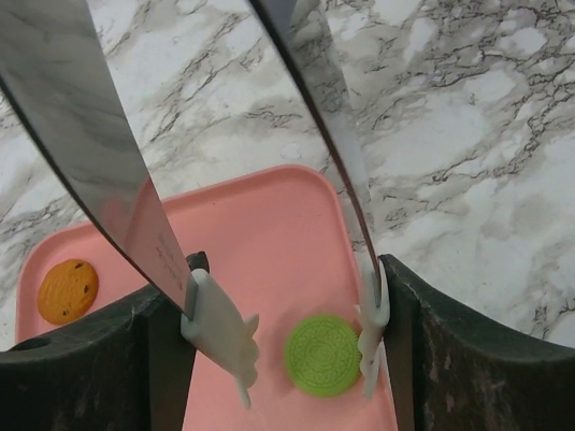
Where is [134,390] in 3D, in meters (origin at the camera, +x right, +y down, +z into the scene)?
(-0.030, 0.034, 0.084)

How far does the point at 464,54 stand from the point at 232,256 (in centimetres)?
21.0

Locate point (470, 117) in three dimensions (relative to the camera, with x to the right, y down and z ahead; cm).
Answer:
(12.0, -6.4, 26.8)

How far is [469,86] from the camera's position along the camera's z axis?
276mm

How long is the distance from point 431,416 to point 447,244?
0.583 ft

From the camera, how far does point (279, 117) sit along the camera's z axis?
0.301 metres

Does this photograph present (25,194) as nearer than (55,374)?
No

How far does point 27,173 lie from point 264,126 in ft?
0.634

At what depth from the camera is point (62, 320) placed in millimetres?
281

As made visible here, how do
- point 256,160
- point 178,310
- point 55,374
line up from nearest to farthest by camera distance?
point 55,374
point 178,310
point 256,160

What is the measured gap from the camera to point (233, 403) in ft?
0.795

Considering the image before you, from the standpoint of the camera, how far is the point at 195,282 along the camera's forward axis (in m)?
0.111

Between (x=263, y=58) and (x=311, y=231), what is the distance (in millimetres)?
146

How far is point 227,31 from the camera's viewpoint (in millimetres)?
340

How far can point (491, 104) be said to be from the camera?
0.877ft

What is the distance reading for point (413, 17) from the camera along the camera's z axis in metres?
0.303

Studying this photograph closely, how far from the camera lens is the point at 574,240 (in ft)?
0.753

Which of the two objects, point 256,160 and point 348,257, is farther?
point 256,160

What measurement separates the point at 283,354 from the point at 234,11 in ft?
0.887

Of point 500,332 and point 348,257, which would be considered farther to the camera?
point 348,257

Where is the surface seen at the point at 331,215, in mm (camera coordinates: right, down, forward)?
(28, 0, 263)

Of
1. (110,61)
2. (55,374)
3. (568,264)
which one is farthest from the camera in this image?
(110,61)

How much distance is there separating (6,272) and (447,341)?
1.084 feet
